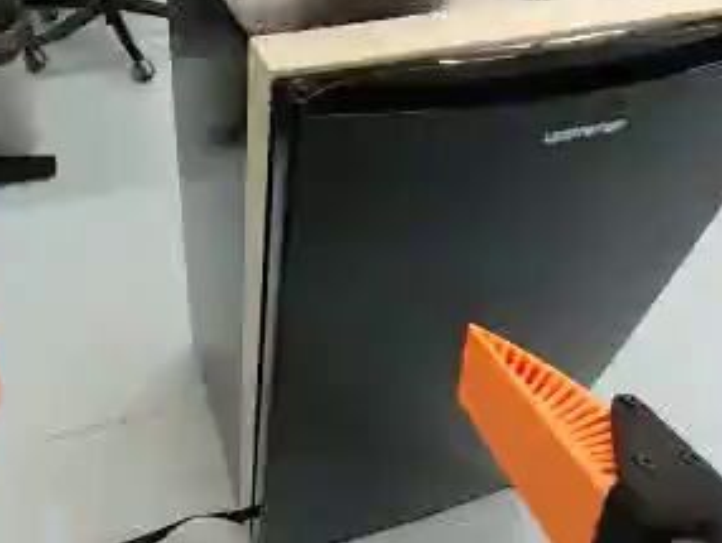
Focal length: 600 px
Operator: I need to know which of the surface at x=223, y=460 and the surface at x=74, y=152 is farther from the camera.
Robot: The surface at x=74, y=152.
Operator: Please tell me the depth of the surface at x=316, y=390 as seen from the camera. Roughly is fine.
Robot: Around 61 centimeters.
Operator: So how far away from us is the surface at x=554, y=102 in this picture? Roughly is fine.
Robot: Around 45 centimeters.
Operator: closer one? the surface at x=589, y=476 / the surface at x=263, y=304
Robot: The surface at x=589, y=476.
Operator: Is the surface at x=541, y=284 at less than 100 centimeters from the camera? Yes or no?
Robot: Yes.
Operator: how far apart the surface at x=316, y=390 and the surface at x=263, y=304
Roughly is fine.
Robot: Around 13 centimeters.
